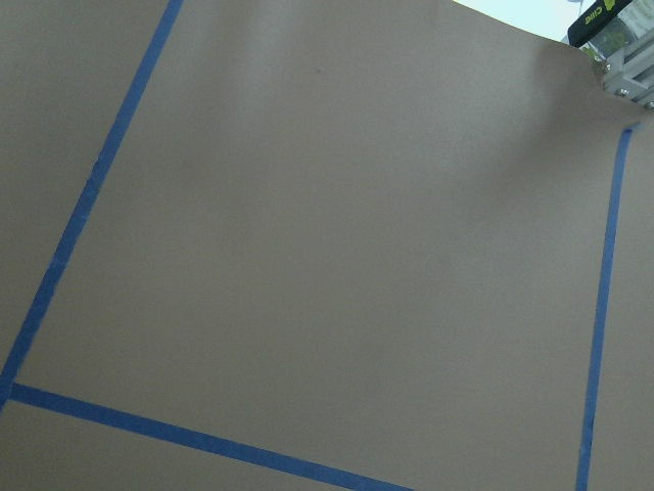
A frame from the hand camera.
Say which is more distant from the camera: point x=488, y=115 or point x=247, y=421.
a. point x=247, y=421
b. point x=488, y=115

b

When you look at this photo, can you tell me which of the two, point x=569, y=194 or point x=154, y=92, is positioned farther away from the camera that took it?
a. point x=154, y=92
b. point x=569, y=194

b

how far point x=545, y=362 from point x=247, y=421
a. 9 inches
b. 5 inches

a

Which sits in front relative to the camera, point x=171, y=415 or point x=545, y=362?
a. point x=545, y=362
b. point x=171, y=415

b

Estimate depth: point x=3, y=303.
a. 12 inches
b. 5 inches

a

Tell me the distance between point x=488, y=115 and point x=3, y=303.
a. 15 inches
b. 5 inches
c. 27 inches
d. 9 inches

a

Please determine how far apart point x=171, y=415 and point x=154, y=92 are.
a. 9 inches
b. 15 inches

a

